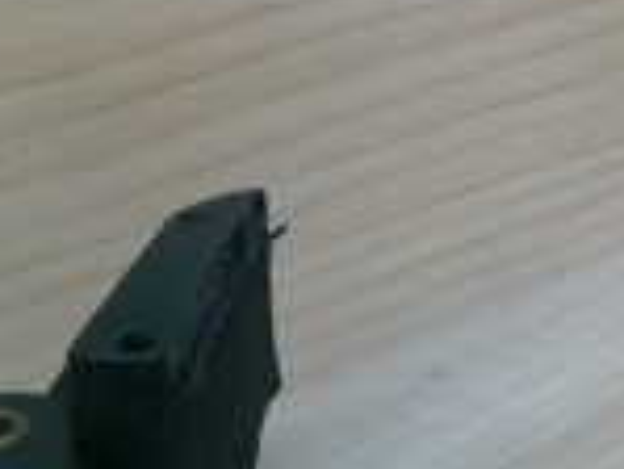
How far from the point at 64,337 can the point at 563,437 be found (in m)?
0.080

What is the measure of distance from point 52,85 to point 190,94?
0.082 feet

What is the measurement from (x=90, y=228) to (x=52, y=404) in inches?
3.49

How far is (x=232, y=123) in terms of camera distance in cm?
17.1

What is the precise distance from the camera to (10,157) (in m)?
0.165

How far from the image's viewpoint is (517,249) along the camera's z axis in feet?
0.526

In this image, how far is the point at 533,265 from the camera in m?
0.159

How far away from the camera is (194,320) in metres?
0.079

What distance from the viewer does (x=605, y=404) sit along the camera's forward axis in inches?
5.75

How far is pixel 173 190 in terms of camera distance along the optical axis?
0.163 meters

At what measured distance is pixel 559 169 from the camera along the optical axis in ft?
0.556

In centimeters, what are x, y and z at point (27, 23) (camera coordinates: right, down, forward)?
(-5.4, -4.1, 18.0)

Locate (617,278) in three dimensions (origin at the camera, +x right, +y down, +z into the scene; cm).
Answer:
(5.5, 0.8, 15.8)

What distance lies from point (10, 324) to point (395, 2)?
0.098 meters

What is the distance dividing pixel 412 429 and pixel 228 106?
7.0 cm

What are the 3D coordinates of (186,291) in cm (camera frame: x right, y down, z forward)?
(-1.1, 0.5, 8.1)

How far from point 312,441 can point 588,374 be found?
1.86 inches

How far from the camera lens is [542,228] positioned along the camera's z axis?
16.3 centimetres
